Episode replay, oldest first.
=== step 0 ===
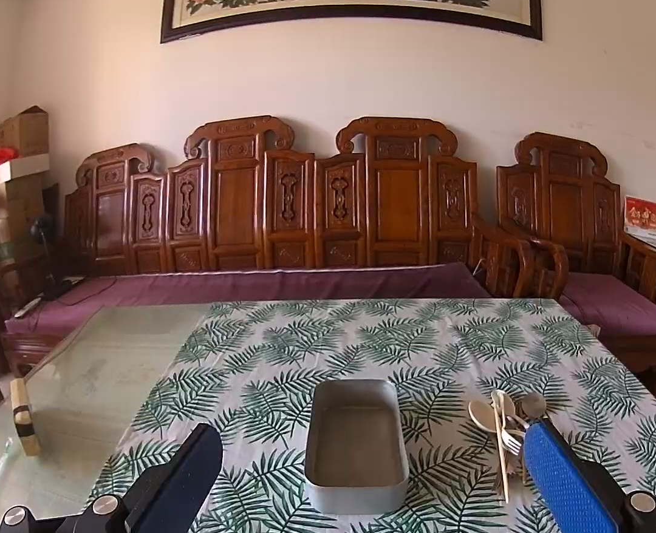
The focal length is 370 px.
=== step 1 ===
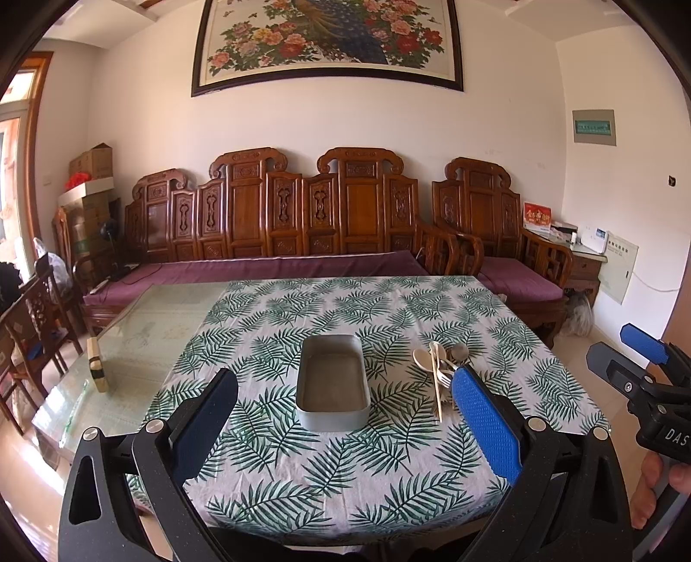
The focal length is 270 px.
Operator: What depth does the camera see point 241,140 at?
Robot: 136 centimeters, roughly.
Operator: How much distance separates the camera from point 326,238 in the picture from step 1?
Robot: 153 centimeters.
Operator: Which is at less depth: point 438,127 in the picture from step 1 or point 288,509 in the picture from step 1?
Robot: It looks like point 288,509 in the picture from step 1 is nearer.
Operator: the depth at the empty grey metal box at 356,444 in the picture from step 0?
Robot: Looks like 47 centimeters.
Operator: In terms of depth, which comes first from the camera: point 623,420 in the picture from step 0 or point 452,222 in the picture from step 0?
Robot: Point 623,420 in the picture from step 0 is closer to the camera.
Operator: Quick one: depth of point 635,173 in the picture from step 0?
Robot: 142 centimeters from the camera.
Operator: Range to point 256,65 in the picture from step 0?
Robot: 150 centimeters.
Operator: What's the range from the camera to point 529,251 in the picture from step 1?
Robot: The depth is 143 centimeters.
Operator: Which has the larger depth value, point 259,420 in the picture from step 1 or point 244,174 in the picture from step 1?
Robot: Point 244,174 in the picture from step 1 is further away.
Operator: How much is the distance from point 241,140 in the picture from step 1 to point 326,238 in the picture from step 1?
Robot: roughly 84 centimeters
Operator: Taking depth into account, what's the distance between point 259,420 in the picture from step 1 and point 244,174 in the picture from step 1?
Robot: Straight line: 146 centimeters.
